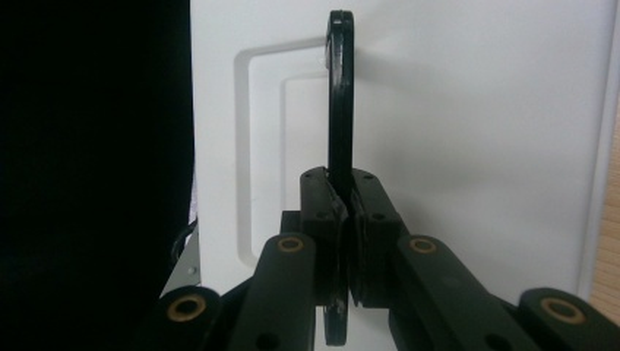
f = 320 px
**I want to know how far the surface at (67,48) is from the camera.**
Approx. 57.9 cm.

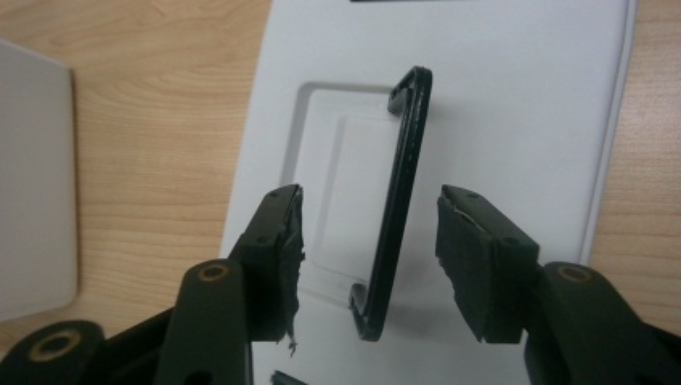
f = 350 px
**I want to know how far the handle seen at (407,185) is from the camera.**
Approx. 12.5 cm.

